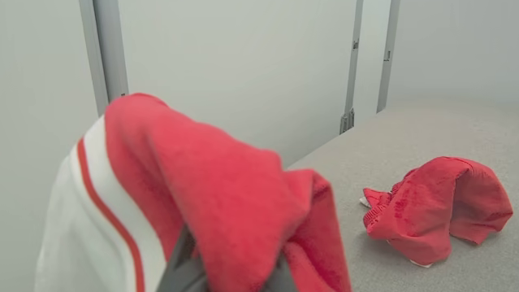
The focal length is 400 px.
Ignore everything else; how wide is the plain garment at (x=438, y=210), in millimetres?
roughly 105 mm
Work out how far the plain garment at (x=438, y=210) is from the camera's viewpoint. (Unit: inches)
Around 18.7 in.
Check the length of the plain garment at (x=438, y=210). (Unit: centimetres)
17.1 cm end to end.
